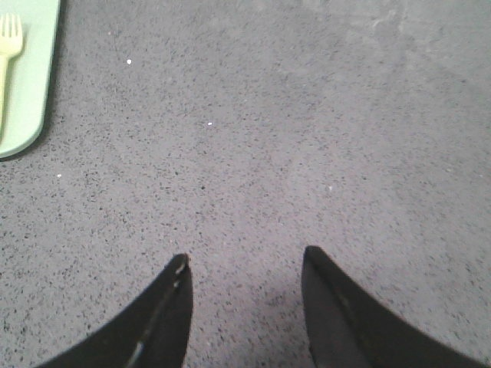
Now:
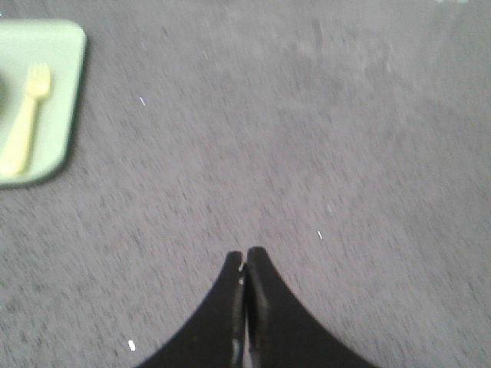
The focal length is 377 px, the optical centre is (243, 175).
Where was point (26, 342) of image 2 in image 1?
[8, 330]
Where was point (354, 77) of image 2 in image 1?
[363, 38]
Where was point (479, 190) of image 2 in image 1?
[489, 171]
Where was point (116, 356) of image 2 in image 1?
hidden
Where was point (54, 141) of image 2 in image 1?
[31, 108]
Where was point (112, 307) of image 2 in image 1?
[99, 297]
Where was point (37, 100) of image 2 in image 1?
[9, 59]
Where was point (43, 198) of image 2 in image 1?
[21, 174]
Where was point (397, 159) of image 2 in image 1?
[404, 135]
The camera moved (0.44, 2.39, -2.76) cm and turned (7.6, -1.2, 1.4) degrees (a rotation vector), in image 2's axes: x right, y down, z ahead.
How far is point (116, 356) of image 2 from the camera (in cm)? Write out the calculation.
In image 1: hidden, so can't triangulate
Depth by eye ≈ 26.1 cm
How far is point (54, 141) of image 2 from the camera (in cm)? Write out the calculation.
In image 1: (31, 108)
Lens distortion: small
Corrected for the turn = (31, 108) rotated by (-7.6, 1.2, -1.4) degrees = (43, 164)
Disparity in y = 164 - 141 = 23 px
Pixels from centre = 164 - 175 = -11 px
Depth = (focal length * move down - pixels from centre * move ahead) / disparity = (377 * 2.39 - (-11) * (-2.76)) / 23 = (901.03 - 30.36) / 23 = 870.67 / 23 = 37.9 cm
